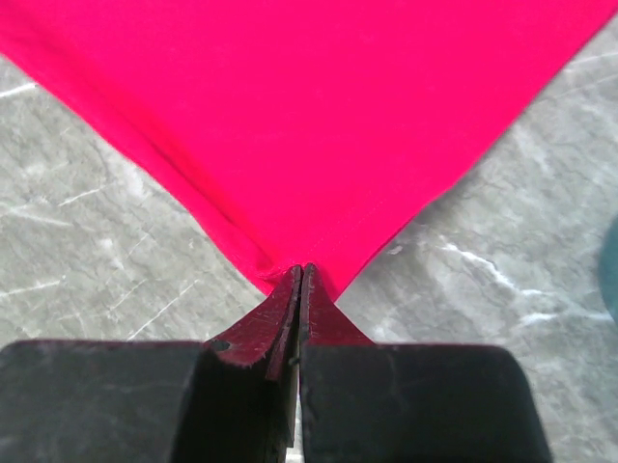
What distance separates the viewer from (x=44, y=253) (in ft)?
0.82

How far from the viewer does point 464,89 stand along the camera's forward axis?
0.21 metres

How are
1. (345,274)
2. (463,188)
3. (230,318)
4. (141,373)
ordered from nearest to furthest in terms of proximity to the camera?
(141,373) → (345,274) → (463,188) → (230,318)

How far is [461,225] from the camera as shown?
0.727 ft

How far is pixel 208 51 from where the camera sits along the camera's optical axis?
21.4cm

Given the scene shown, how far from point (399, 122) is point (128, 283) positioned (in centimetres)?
19.6

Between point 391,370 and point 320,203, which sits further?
point 320,203

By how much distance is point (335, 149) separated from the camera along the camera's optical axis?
0.21 metres

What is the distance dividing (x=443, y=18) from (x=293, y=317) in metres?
0.19

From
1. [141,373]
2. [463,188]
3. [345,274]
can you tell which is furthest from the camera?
[463,188]

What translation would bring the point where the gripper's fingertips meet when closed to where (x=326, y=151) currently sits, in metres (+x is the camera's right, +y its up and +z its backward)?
(0.011, 0.062, -0.062)

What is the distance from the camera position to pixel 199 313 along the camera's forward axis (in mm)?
244

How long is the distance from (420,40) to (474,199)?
0.09m

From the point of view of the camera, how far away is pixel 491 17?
8.04 inches

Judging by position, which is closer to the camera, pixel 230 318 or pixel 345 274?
pixel 345 274

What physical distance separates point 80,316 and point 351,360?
0.28m

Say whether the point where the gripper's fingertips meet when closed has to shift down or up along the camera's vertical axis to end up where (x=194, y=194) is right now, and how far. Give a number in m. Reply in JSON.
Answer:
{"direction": "up", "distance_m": 0.038}

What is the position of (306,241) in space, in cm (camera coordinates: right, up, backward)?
(-0.6, -0.7, -21.0)

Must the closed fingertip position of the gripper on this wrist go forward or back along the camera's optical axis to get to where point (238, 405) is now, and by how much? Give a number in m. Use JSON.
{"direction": "back", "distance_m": 0.101}

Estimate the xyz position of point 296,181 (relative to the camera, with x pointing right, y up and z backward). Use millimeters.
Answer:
(-11, 27, -212)

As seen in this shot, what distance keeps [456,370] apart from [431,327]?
0.21 m

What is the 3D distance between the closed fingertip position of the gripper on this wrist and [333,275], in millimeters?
49

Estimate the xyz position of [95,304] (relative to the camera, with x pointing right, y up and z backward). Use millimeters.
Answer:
(-147, -50, -250)

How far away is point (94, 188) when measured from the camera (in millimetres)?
242

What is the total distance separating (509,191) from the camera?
21.7 centimetres

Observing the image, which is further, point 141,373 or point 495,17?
point 495,17

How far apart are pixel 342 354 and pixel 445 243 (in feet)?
0.67
